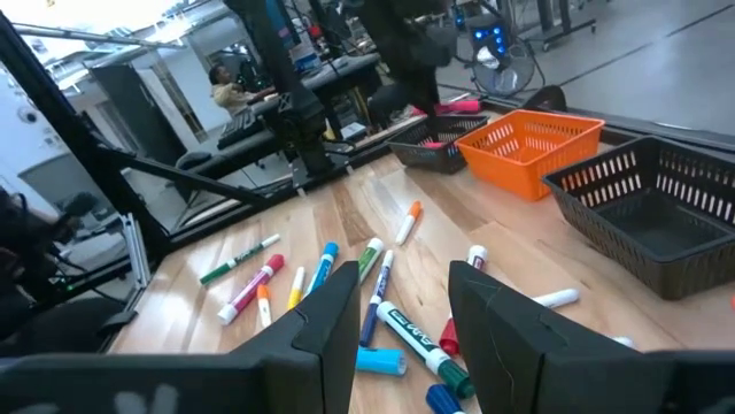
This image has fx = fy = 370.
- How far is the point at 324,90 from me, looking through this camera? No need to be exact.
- 46 inches.
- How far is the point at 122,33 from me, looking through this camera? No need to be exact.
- 140 inches.
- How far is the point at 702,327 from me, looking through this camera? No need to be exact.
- 9 inches.
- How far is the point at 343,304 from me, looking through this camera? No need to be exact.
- 3 inches.
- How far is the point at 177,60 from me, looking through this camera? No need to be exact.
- 148 inches.
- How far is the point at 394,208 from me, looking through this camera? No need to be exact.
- 21 inches.
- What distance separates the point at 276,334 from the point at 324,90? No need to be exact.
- 46 inches.
